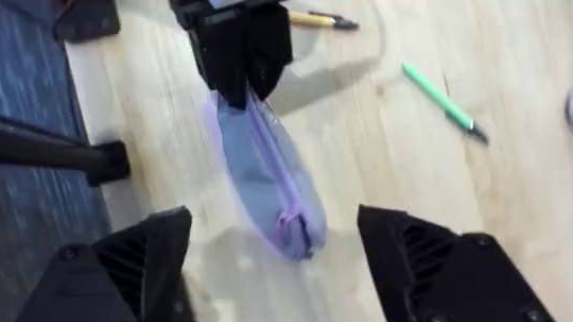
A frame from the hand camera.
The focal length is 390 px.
Operator: length the bag please
Robot: Roughly 6.8 inches.
Operator: How far is the bag from where the picture was taken?
Robot: Roughly 15.6 inches.
Operator: What's the distance between the green pen at (456, 115) and the bag at (271, 176)?
Robot: Roughly 10.1 inches.
